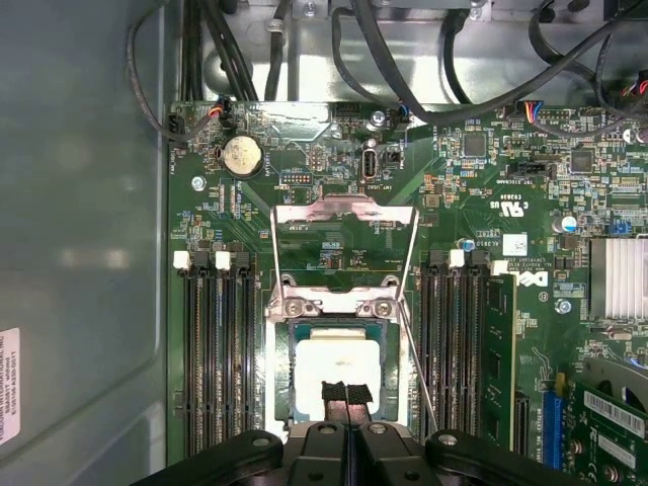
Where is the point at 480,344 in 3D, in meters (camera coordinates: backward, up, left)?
(-0.210, -0.051, -0.082)

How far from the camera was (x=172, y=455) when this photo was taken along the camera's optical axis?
0.213 m

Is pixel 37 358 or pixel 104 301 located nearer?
pixel 37 358

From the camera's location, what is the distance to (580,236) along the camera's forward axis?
214 mm

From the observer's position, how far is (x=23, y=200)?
11.2cm

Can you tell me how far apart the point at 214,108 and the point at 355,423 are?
0.498 ft

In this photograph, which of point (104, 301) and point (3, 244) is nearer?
point (3, 244)

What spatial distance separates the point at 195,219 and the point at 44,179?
95 mm

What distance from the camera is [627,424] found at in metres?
0.160

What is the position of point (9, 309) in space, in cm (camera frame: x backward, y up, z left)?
(-10.9, -1.7, 8.6)

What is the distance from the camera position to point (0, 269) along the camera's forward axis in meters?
0.105

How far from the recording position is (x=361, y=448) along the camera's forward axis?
0.108 metres

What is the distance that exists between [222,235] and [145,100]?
0.243ft

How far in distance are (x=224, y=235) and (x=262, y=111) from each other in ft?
0.227

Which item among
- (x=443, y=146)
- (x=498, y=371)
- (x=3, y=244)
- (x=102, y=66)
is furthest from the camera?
(x=443, y=146)

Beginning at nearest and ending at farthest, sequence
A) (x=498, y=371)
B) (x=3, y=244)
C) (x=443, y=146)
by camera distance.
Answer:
1. (x=3, y=244)
2. (x=498, y=371)
3. (x=443, y=146)

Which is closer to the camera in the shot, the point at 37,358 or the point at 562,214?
the point at 37,358

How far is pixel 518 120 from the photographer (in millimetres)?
215

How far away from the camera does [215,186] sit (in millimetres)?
213

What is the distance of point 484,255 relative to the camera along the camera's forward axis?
0.200 metres

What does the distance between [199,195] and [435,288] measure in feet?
0.441

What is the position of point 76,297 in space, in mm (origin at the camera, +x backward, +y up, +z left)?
(-138, -17, 86)
